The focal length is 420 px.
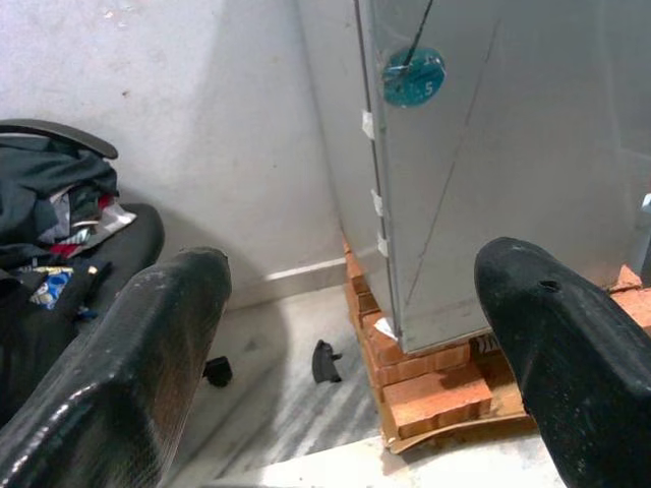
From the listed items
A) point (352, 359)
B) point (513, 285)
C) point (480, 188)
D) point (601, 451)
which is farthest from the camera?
point (352, 359)

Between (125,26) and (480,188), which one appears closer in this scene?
(480,188)

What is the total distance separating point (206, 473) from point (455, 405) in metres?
0.546

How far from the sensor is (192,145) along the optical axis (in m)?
0.962

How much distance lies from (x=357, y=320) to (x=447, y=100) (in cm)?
65.0

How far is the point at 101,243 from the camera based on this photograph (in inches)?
30.40

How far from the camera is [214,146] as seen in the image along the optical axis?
96.9 cm

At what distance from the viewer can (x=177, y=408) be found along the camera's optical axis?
2.87 inches

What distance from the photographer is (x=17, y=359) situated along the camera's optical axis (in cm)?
54.6

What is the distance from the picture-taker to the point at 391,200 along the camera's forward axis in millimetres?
552

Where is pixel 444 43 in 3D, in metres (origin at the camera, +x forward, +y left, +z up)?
(0.443, -0.125, 0.220)

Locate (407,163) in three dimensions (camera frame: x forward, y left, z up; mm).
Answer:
(522, -100, 104)

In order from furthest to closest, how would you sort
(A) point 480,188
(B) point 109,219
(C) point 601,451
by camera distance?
(B) point 109,219
(A) point 480,188
(C) point 601,451

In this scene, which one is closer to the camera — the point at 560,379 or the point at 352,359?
the point at 560,379

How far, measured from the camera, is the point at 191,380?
0.080m

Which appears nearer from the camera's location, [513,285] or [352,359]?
[513,285]

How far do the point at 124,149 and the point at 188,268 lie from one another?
100.4 centimetres

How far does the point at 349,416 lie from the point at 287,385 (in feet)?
0.591

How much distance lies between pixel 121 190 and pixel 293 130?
0.450m

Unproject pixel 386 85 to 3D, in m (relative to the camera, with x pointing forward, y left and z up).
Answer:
(0.458, -0.064, 0.178)

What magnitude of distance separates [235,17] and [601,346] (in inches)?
37.14

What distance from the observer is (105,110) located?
2.941ft

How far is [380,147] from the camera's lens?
0.508 meters
